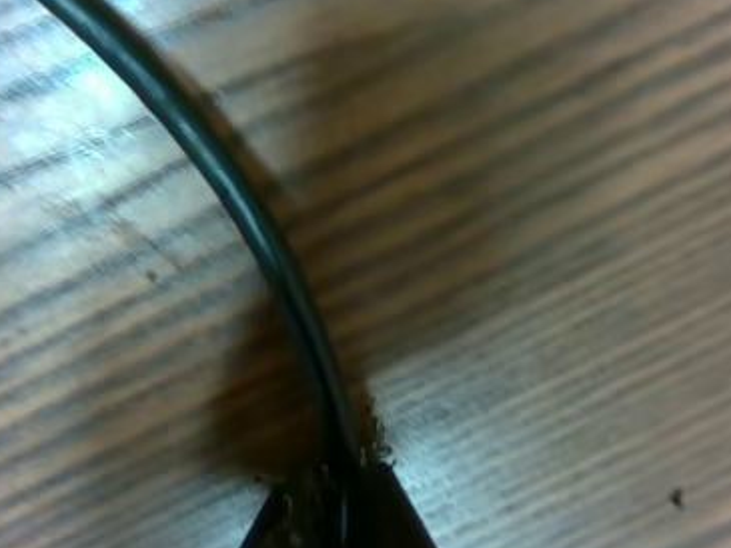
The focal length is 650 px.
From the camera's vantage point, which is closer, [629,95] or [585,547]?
[629,95]

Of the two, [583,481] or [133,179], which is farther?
[583,481]

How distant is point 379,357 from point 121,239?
0.038 metres

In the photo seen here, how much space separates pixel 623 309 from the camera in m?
0.096

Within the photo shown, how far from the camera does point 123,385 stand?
0.089 meters

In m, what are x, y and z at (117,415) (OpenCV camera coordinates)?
(-0.035, 0.020, 0.090)

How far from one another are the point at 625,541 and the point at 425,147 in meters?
0.076

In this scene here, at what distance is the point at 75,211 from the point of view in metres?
0.081

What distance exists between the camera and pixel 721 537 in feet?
0.370

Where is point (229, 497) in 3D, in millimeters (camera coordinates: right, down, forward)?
(-20, 33, 97)

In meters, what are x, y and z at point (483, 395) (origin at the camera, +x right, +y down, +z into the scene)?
(0.017, 0.018, 0.097)

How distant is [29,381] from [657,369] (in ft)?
0.298

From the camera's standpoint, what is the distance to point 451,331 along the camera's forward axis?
93mm

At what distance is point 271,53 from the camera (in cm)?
7.8

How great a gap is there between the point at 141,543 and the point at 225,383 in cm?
2.9

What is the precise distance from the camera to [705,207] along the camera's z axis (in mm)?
92

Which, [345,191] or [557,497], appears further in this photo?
[557,497]

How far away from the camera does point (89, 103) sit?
0.252ft

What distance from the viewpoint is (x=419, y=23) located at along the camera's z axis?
0.079 meters

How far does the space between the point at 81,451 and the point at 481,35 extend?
7.8cm

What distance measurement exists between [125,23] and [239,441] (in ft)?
0.190
